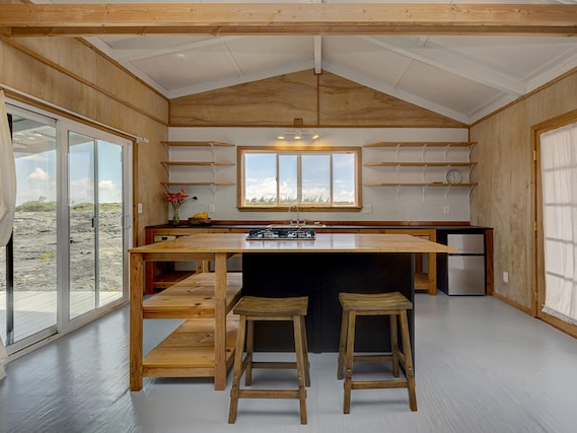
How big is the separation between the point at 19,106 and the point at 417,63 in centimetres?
412

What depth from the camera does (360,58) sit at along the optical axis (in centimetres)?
490

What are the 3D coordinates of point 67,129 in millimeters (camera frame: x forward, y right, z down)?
(3346, -2038, -804)

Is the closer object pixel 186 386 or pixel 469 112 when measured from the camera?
pixel 186 386

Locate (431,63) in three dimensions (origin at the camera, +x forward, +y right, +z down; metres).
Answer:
(4.18, 1.65, -1.76)

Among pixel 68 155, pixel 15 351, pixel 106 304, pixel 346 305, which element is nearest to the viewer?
pixel 346 305

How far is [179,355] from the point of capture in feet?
7.97

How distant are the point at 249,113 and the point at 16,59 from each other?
10.5 feet

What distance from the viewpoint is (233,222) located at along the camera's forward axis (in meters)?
5.58

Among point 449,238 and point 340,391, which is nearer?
point 340,391

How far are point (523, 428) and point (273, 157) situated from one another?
4542 mm

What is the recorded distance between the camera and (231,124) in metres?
5.55

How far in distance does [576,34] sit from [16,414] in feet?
14.0

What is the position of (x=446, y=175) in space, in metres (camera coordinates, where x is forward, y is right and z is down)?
(5.50, 2.40, -0.62)

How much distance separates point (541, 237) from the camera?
12.2 ft

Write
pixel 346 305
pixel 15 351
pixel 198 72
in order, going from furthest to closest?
1. pixel 198 72
2. pixel 15 351
3. pixel 346 305

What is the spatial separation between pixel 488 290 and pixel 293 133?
3.29m

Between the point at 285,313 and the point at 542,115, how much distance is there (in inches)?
135

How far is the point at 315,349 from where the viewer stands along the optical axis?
2.87 metres

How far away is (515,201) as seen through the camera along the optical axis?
4.18m

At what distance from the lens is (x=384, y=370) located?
102 inches

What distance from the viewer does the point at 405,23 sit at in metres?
2.42
